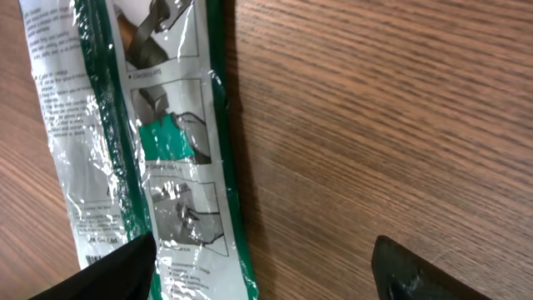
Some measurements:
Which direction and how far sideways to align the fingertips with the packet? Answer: 0.069 meters left, approximately.
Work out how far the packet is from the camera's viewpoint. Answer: 0.134 meters, roughly.
